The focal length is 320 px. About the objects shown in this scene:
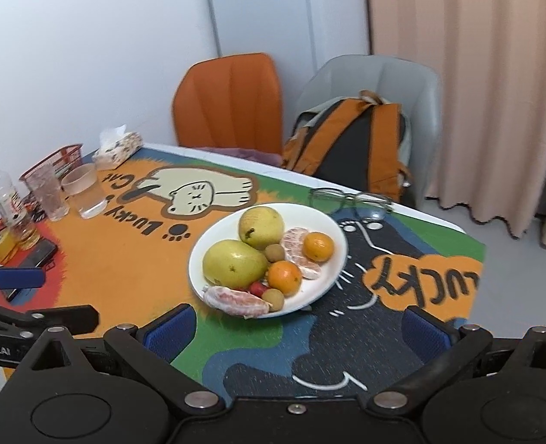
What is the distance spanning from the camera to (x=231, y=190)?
2.033 feet

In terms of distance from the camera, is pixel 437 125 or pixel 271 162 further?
pixel 271 162

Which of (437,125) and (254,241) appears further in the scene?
(437,125)

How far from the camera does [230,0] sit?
1.100 m

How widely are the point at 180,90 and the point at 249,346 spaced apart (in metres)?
1.180

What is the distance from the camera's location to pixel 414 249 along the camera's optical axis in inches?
16.58

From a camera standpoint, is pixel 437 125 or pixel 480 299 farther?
pixel 480 299

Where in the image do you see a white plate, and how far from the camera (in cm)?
[333,272], 37.2 cm

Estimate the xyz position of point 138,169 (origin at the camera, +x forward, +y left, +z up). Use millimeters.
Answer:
(787, 355, 137)

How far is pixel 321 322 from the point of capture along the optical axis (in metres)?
0.356

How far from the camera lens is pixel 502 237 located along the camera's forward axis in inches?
53.16

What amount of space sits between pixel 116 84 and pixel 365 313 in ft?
3.725

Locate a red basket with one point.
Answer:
(53, 160)

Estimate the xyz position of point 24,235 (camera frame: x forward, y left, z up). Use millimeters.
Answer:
(583, 580, -28)

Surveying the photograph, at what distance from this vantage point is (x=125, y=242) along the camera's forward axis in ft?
1.781

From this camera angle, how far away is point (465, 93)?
118.2 centimetres

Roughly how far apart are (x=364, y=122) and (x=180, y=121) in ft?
2.677

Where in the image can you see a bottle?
[5,199]

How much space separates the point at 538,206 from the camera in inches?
48.12

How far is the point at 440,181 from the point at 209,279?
4.959ft
